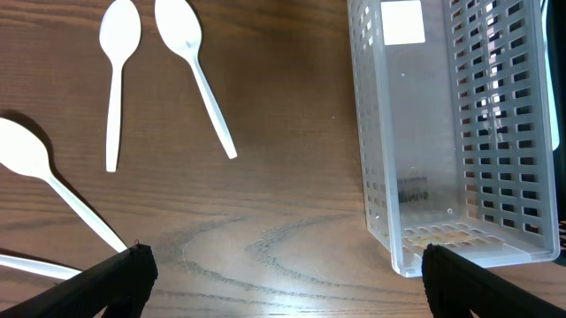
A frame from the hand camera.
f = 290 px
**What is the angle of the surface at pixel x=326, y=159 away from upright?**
90°

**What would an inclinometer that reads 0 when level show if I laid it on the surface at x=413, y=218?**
2°

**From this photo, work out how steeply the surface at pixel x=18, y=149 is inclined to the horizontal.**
7°

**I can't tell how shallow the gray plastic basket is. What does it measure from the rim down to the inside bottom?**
0.095 metres

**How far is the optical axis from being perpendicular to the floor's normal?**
86°

